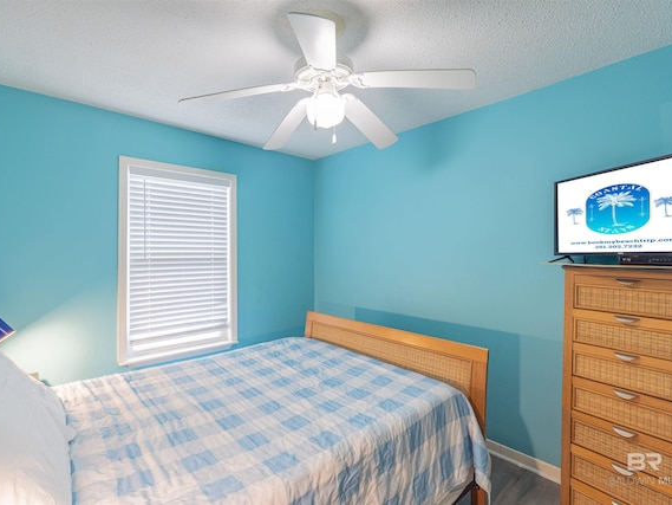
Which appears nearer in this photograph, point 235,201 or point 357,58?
point 357,58

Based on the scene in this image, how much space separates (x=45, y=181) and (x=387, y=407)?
264 cm

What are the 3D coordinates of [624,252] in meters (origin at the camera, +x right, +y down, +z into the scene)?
(1.42, 0.00, 1.63)

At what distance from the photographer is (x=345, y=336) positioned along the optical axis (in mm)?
2636

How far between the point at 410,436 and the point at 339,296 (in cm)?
213

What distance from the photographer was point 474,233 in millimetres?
2506

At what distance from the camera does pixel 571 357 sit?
170 centimetres

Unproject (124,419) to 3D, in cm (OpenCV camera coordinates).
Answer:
(-99, 78, 149)

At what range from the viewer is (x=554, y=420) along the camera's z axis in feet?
6.96

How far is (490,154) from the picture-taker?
2416mm

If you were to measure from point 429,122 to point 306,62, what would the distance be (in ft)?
5.33

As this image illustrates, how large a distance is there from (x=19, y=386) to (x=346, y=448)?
1310mm

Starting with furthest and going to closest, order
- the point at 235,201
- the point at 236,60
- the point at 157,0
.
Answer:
the point at 235,201
the point at 236,60
the point at 157,0

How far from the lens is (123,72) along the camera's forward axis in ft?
6.27

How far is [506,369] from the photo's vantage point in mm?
2344

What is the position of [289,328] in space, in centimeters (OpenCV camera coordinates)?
(-52, 84, 357)

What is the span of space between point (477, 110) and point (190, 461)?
278 cm

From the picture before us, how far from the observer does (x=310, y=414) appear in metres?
1.55

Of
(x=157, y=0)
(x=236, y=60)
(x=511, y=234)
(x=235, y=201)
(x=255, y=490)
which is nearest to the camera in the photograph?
(x=255, y=490)

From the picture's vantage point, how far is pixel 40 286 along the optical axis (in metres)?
2.14

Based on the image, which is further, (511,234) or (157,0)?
(511,234)

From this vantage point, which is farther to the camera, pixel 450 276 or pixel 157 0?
pixel 450 276

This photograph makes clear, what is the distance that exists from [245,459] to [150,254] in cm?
201
